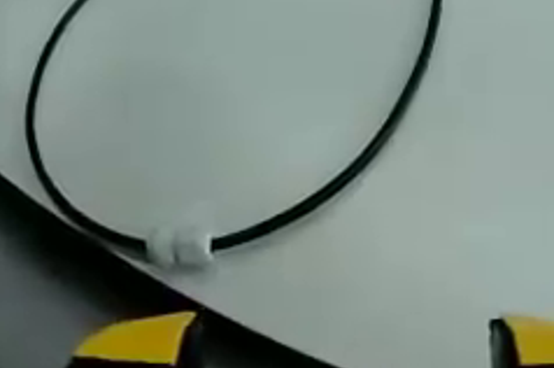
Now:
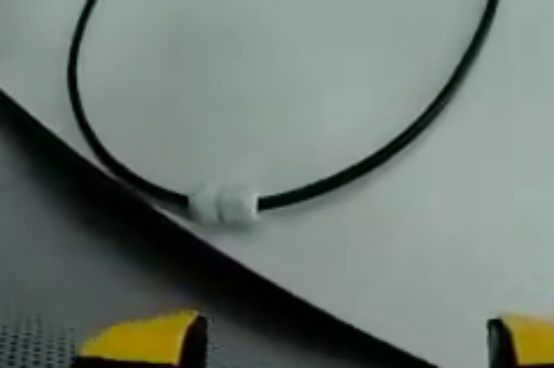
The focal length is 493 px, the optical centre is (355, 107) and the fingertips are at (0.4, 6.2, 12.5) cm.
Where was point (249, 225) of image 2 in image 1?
[203, 266]
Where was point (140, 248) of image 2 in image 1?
[102, 293]
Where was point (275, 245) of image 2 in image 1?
[230, 284]
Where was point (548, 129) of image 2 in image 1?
[492, 153]
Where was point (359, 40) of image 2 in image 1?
[303, 81]
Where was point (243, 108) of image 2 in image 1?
[193, 153]
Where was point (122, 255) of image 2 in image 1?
[85, 301]
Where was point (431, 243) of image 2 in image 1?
[384, 272]
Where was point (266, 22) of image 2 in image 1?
[214, 67]
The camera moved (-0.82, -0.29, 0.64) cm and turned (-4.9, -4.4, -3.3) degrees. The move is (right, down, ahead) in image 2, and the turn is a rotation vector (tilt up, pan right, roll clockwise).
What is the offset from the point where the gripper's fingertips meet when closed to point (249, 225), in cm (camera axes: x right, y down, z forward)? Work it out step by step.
Match in image 1: (203, 266)
Lens distortion: too large to triangulate
Estimated depth ≈ 22.5 cm
Right of the camera ≈ -5.0 cm
Down from the camera ≈ 5.6 cm
Offset = (right, down, depth) - fingertips = (-5.0, 5.6, 22.5) - (0.4, 6.2, 12.5) = (-5.4, -0.6, 10.0) cm
If I closed now, would that point be between the fingertips? no
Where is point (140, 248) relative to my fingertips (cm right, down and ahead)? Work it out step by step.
Match in image 1: (102, 293)
Lens distortion: too large to triangulate
Estimated depth ≈ 23.5 cm
Right of the camera ≈ -11.3 cm
Down from the camera ≈ 7.4 cm
Offset = (right, down, depth) - fingertips = (-11.3, 7.4, 23.5) - (0.4, 6.2, 12.5) = (-11.7, 1.2, 11.0) cm
If I closed now, would that point be between the fingertips? no
